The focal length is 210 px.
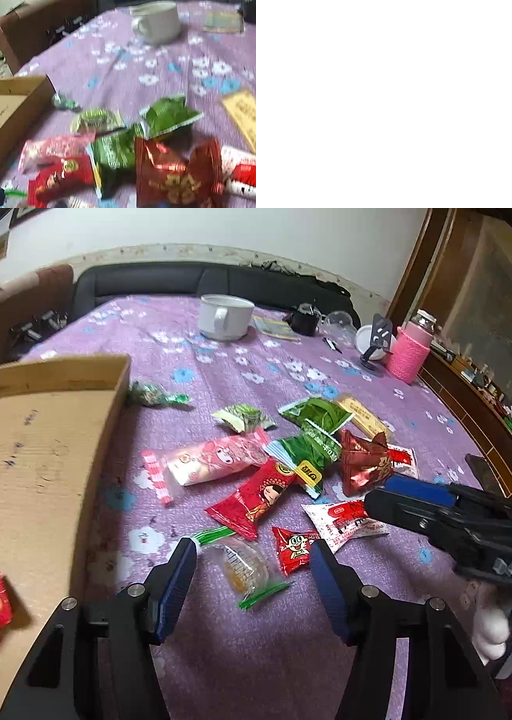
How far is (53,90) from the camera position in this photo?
11.99 inches

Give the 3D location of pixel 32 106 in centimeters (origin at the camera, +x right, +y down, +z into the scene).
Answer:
(-12.9, 0.0, 26.9)

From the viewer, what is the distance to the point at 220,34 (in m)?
0.349

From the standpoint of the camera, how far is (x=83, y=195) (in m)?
0.164

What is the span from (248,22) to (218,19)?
0.069m

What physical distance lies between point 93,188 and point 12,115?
146mm

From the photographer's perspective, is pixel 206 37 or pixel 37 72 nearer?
pixel 206 37

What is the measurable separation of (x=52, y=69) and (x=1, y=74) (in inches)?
76.33

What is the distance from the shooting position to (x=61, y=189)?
16.6cm

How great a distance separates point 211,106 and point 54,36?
1418 millimetres

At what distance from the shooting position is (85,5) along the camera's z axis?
1.660m

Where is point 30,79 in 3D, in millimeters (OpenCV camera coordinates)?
(-150, -45, 307)

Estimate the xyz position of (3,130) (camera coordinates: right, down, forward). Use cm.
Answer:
(-15.1, 2.6, 22.4)

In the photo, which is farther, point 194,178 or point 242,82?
point 242,82

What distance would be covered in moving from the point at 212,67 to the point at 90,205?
21.7 centimetres

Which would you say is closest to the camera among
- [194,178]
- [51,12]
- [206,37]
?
[194,178]

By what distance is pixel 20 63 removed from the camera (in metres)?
1.286

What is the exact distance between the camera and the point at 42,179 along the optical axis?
6.62 inches

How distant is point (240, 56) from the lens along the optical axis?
0.900 feet

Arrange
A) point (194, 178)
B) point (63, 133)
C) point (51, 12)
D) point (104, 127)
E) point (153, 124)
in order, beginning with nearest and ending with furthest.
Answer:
point (194, 178) → point (153, 124) → point (104, 127) → point (63, 133) → point (51, 12)

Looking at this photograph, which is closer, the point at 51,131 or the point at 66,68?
the point at 51,131

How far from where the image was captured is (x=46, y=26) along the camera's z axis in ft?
4.543

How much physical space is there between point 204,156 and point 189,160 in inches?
0.43
